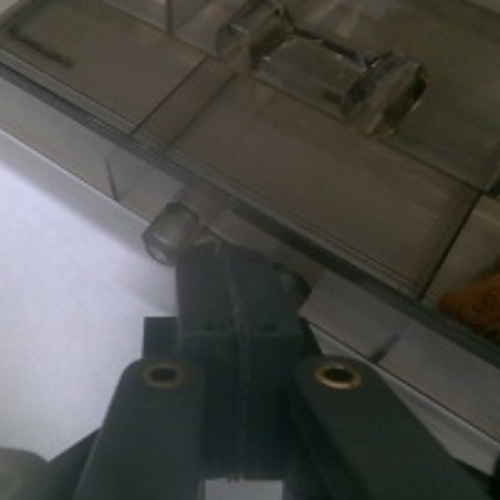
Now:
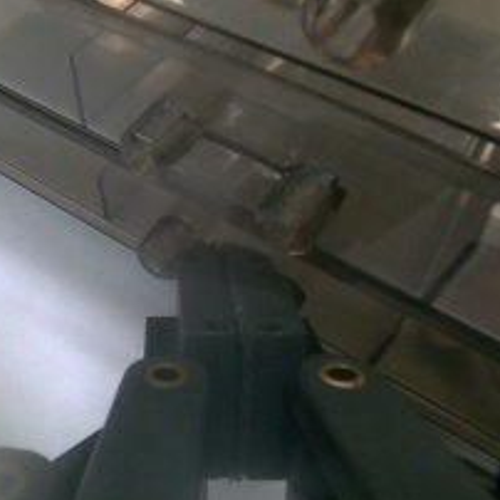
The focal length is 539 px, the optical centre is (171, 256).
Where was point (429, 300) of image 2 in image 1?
[497, 192]
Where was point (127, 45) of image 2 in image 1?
out of view
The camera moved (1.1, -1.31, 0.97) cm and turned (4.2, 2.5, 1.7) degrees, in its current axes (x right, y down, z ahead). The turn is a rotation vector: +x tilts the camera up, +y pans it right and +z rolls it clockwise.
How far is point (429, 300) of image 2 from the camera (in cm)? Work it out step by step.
Match in image 1: (497, 192)
Lens distortion: small
Corrected for the turn = (497, 192) rotated by (-4.2, -2.5, -1.7) degrees = (462, 224)
Shift in y = 224 − 300 = -76 px
Pixels from centre = 224 − 256 = -32 px
Depth = (focal length × move down − pixels from centre × move ahead) ÷ shift = (539 × (-1.31) − (-32) × 0.97) ÷ (-76) = (-706.09 − (-31.04)) ÷ (-76) = -675.05 ÷ (-76) = 8.9 cm
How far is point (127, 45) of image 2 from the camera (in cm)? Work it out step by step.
Match in image 1: out of view, so can't triangulate
Depth ≈ 8.4 cm
